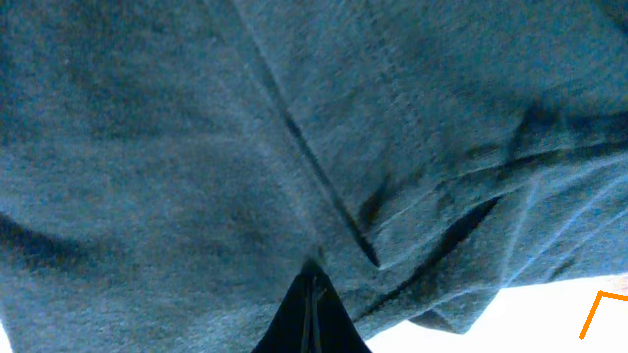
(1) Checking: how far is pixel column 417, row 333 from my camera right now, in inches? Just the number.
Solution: 6.3
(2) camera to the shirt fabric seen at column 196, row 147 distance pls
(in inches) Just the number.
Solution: 4.1
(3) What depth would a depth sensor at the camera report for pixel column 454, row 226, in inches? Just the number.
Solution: 5.1
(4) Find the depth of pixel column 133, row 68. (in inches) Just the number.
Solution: 3.7
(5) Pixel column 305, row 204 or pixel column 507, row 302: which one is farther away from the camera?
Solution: pixel column 507, row 302
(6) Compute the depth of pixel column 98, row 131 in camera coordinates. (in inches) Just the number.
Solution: 3.9
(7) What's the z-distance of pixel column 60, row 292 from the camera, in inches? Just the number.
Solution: 4.5
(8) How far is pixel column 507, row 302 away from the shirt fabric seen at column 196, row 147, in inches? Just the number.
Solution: 6.4
